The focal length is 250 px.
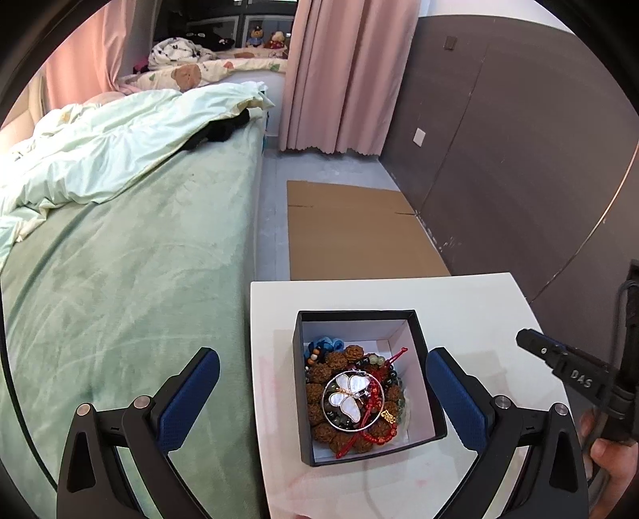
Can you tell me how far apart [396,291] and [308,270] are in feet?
2.006

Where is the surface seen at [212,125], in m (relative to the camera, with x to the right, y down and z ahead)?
(-0.268, -0.377, 0.478)

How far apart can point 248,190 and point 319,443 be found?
407 millimetres

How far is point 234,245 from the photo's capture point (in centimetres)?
31.2

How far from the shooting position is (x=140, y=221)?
0.996ft

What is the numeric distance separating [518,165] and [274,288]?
0.884m

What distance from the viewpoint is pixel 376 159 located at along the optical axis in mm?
1644

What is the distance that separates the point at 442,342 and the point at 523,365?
6.06 inches

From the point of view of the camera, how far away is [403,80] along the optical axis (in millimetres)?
1149

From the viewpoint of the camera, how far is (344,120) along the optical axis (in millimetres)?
1307

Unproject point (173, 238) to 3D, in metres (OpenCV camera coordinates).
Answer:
(-0.205, -0.054, 0.293)

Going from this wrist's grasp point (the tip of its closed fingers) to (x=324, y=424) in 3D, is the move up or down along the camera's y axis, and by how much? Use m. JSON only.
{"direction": "down", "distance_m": 0.078}

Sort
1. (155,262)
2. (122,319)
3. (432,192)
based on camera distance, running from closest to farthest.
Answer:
(122,319), (155,262), (432,192)

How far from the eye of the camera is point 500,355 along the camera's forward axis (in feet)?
0.836

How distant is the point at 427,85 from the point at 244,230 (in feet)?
4.434

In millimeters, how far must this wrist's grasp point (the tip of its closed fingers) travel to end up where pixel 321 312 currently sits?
63

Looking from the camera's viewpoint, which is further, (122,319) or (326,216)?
(326,216)

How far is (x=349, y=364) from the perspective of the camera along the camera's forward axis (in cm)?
19.6

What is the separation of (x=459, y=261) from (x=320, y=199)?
0.723 m

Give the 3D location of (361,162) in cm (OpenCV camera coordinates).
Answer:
(27.8, -80.6, 156.7)

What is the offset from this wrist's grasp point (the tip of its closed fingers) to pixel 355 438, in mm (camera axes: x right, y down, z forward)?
(27, 90, 30)

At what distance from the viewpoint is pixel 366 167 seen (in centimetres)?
153.3

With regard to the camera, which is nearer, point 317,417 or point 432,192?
point 317,417

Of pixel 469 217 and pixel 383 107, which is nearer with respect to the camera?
pixel 469 217

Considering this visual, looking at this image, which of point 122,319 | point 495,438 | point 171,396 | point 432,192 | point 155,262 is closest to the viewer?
point 495,438

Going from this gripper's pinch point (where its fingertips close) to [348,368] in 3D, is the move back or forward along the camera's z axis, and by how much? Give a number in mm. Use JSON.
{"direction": "forward", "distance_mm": 61}

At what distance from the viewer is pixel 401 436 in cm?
17.5
